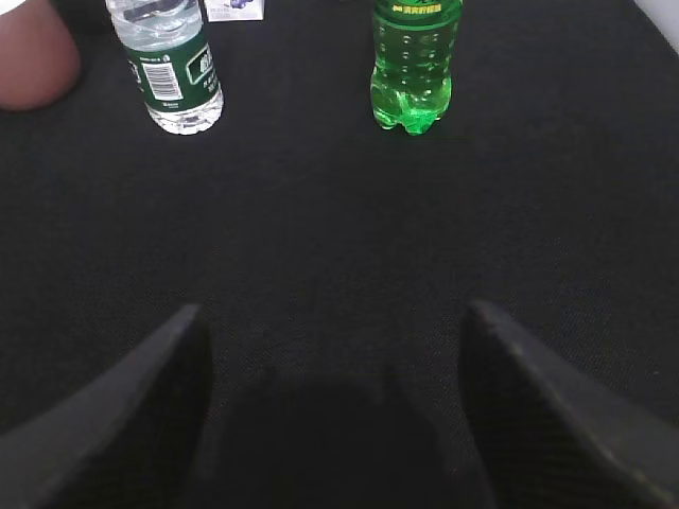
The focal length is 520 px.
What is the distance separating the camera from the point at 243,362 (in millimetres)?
293

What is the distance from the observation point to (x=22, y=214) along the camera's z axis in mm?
362

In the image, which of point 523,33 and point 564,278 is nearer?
point 564,278

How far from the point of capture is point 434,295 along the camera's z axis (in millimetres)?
311

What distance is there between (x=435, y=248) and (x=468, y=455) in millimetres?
123

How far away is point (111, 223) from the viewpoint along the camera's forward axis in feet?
1.161

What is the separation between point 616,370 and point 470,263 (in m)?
0.096

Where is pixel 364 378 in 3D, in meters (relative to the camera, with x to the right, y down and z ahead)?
(0.012, 0.078, 0.284)

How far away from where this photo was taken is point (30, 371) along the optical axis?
0.295 metres

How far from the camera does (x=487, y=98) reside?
1.333ft

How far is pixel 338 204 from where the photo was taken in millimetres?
355

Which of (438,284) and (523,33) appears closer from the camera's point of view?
(438,284)

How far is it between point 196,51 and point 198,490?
27.3 centimetres

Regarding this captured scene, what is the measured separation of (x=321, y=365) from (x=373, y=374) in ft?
0.096

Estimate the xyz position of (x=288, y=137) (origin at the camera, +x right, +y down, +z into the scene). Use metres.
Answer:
(-0.041, -0.074, 0.395)

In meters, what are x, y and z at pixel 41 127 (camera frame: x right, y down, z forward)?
(-0.237, -0.085, 0.415)

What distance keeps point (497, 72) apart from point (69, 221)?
1.114 feet

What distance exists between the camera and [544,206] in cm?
34.3

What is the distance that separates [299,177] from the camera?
370 millimetres

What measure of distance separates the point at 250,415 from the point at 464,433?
111mm
